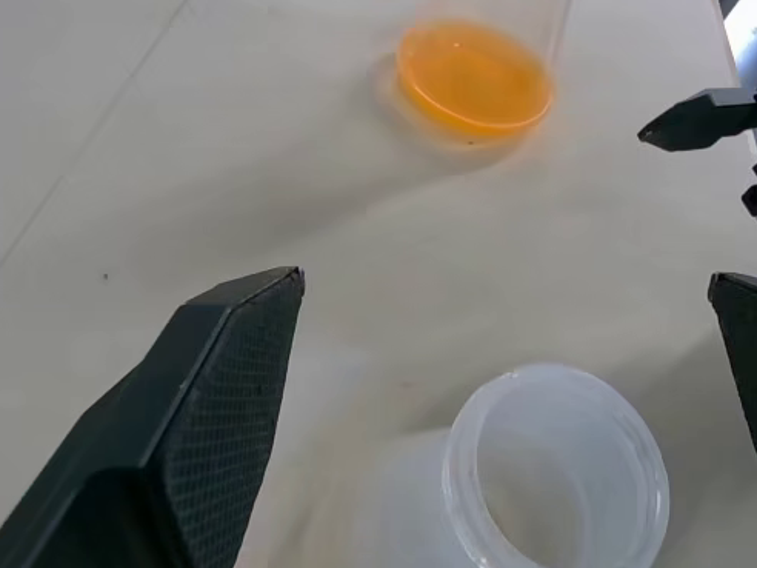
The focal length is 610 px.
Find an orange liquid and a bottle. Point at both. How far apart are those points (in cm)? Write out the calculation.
Orange liquid: at (493, 86), depth ~ 38.0 cm
Bottle: at (476, 53), depth ~ 39.2 cm
Difference across the image ~ 2.7 cm
Depth difference = 39.2 - 38.0 = 1.2 cm
Total distance = sqrt(difference across the image**2 + depth difference**2) = sqrt(2.7**2 + 1.2**2) = 3.0 cm
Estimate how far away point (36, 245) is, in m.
0.24
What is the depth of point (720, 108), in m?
0.24
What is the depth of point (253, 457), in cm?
7.7
